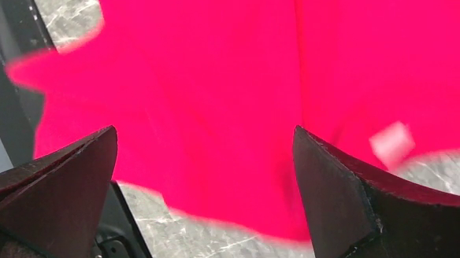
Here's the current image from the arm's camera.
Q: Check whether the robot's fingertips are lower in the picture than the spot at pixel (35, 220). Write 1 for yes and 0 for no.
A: 0.
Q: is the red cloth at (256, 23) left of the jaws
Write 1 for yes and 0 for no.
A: 0
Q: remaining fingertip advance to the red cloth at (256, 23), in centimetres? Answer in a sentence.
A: The axial distance from the jaws to the red cloth at (256, 23) is 12.5 centimetres.
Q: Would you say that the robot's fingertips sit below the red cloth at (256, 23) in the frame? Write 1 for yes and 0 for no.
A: 1.
